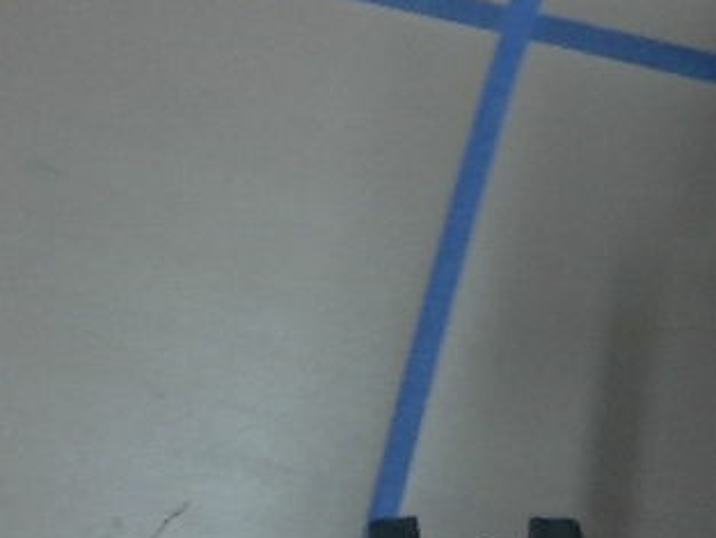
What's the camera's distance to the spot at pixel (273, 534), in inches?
approximately 14.3 inches
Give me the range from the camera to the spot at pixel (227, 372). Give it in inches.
approximately 14.5 inches
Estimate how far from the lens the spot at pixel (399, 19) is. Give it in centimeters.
approximately 36.4 centimeters
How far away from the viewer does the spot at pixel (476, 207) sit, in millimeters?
approximately 360 millimeters
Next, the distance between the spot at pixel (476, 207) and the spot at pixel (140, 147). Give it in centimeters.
approximately 11.9 centimeters
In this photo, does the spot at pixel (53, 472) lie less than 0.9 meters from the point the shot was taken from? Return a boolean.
true
